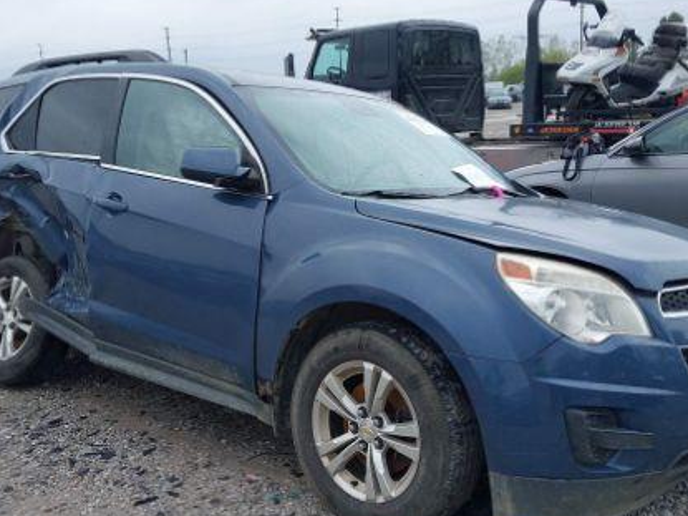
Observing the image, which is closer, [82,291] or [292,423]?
[292,423]

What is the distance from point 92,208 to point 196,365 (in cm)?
102

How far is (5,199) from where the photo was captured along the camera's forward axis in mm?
4836

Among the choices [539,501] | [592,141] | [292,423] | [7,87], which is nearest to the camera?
[539,501]

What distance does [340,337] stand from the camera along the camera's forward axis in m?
3.20

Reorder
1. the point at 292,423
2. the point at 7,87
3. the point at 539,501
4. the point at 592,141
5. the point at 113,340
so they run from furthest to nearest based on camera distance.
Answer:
the point at 592,141 → the point at 7,87 → the point at 113,340 → the point at 292,423 → the point at 539,501

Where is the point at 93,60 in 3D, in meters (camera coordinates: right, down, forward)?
(-1.81, -1.43, 6.51)

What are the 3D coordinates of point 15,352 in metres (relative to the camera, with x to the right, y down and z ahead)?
(-1.80, 0.52, 4.85)

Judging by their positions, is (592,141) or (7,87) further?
(592,141)

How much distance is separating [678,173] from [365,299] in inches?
179

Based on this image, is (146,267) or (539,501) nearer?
(539,501)

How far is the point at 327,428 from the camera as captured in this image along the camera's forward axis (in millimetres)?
3285

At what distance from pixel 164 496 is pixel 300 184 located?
4.54ft

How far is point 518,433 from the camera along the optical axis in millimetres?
2804

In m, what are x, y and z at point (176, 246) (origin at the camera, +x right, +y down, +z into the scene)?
(-0.71, -0.05, 3.79)

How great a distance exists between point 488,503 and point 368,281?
1.07 metres

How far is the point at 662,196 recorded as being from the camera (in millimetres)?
6880

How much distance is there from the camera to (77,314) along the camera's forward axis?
4.32 metres

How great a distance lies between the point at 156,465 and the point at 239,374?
699mm

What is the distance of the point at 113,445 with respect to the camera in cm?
415

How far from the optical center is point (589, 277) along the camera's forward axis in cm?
290

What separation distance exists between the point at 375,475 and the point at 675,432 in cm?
102

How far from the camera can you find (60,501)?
358cm
